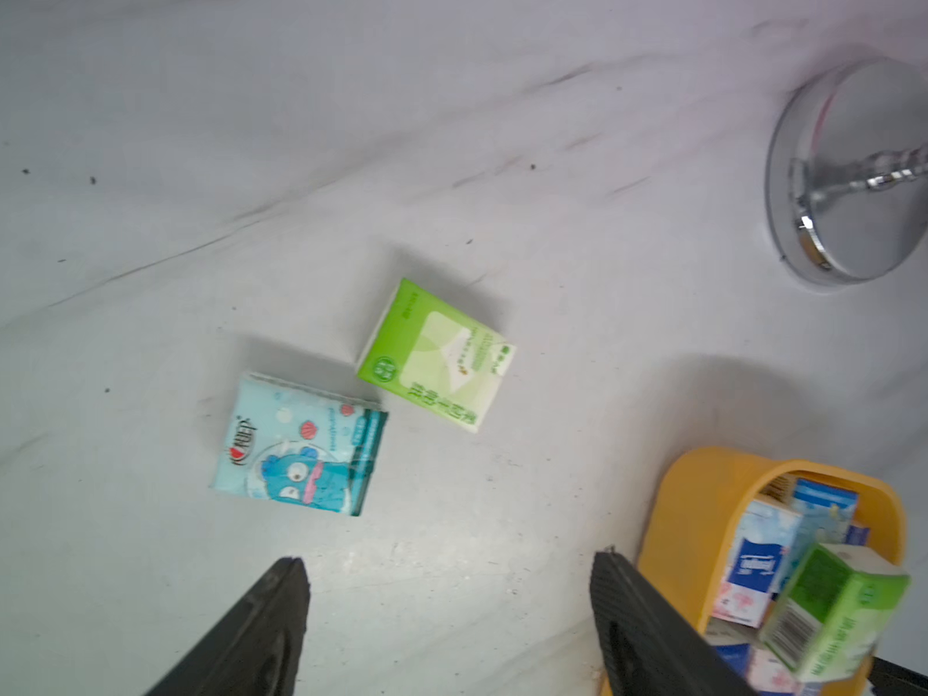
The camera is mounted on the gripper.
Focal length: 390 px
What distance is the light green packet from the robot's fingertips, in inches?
That's about 11.2 in.
